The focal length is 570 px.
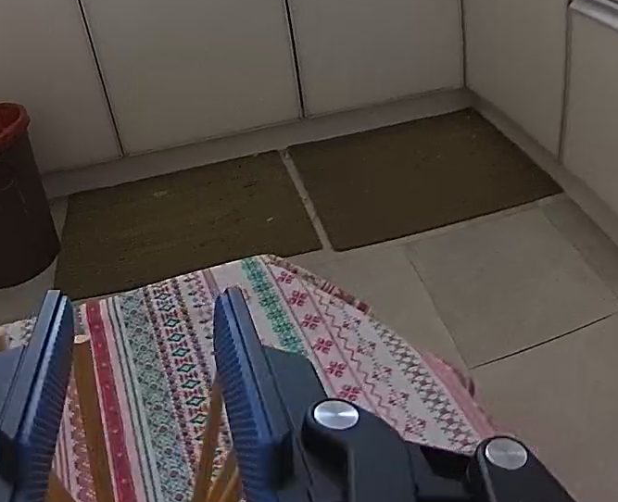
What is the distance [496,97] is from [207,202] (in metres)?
0.663

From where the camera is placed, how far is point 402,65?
4.005ft

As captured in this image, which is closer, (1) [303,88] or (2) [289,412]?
(2) [289,412]

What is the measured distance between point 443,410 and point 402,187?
2.482 ft

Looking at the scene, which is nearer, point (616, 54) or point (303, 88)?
point (616, 54)

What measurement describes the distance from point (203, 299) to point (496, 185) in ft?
2.509

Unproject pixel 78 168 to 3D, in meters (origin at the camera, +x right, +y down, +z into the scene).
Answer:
(-0.505, -0.180, 1.172)

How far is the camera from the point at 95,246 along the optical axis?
1.072 meters

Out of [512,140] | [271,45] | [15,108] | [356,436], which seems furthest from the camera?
[512,140]

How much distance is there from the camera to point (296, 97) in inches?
47.42

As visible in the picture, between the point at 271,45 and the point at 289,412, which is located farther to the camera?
the point at 271,45

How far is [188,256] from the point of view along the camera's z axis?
103.5 centimetres

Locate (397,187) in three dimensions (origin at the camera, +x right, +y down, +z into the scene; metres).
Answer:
(0.180, -0.122, 1.140)

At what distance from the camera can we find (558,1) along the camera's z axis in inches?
32.86

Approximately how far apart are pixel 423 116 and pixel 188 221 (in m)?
0.620

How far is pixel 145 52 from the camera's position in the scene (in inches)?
41.36

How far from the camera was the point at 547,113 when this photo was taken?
0.987m

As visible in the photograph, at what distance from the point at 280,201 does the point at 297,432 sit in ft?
3.496

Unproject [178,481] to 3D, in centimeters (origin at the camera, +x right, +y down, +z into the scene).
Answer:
(-8.6, 17.3, 39.2)

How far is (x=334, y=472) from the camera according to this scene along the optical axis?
8.0 cm

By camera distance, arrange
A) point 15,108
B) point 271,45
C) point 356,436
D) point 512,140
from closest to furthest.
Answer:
point 356,436 < point 15,108 < point 271,45 < point 512,140

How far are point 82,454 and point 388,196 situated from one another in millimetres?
828

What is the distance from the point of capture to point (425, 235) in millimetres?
1018
